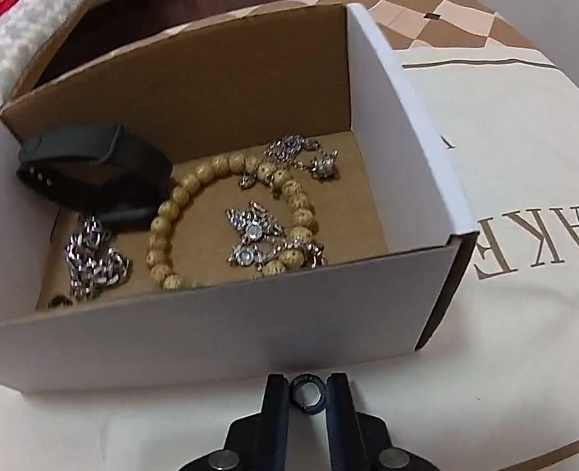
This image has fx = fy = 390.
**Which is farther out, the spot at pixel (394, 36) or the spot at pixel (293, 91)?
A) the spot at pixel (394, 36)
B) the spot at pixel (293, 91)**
A

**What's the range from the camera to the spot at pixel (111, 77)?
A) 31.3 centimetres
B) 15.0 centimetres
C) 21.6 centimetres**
B

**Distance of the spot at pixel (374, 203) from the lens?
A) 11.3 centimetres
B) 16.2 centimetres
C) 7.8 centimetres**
B

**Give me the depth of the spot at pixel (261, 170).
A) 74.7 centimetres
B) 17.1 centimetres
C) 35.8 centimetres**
B

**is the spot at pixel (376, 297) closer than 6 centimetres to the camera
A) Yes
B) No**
B

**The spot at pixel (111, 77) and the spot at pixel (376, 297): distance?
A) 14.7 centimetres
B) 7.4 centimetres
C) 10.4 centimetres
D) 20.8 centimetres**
A

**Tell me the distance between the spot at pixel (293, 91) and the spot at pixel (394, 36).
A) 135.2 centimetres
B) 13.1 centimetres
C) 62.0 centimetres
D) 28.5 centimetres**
B

